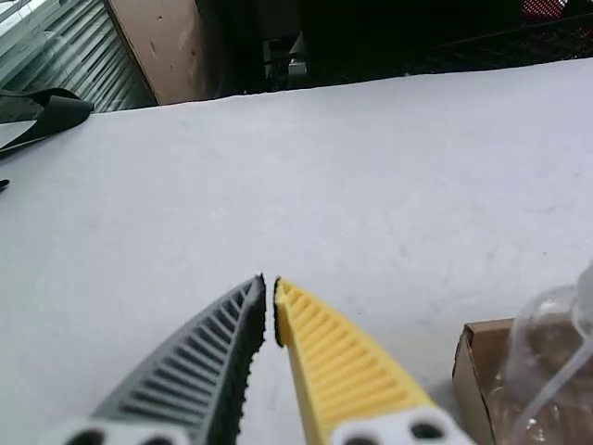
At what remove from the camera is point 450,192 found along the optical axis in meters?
0.294

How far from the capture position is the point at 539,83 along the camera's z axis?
0.354 meters

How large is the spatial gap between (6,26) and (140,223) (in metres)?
0.761

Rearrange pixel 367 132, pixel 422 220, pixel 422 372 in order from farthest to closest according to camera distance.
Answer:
pixel 367 132 → pixel 422 220 → pixel 422 372

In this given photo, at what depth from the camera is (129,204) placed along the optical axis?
36.3 cm

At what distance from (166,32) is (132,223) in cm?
94.9

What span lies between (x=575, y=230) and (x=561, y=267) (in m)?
0.031

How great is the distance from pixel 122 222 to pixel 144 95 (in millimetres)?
833

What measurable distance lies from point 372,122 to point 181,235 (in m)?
0.190

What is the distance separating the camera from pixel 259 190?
340mm

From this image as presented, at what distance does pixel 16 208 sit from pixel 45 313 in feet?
0.500

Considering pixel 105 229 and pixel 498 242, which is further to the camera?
pixel 105 229

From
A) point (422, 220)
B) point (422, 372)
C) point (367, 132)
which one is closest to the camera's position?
point (422, 372)

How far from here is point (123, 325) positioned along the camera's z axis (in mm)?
275

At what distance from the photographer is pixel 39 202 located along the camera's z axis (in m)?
0.393

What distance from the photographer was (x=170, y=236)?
0.324 m

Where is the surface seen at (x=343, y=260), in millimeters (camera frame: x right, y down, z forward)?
(32, 24, 274)

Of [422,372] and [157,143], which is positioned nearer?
[422,372]

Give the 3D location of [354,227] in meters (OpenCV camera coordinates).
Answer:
(0.042, 0.002, 0.291)

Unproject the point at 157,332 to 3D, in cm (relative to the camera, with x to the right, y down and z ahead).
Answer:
(-8.7, 6.8, 26.6)

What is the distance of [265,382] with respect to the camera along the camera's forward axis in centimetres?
22.9

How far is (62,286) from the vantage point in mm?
312

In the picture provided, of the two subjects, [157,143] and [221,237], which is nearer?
[221,237]
